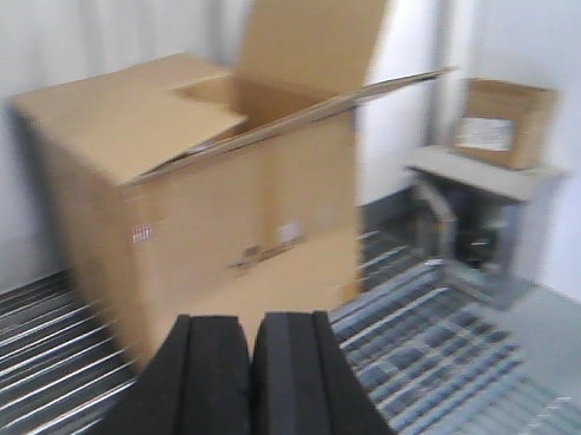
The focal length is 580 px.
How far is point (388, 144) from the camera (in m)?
1.848
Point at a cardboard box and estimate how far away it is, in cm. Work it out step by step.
Location: (506, 120)
Endpoints: (496, 164), (514, 84)
Size in pixels = sqrt((514 - 496)^2 + (164 - 84)^2) = 82 px
Physical size ≈ 20.2 cm
Depth = focal length * physical size / size in pixels = 580 * 20.2 / 82 = 142.9 cm
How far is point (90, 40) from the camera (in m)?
1.405
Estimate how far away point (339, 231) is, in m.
1.173
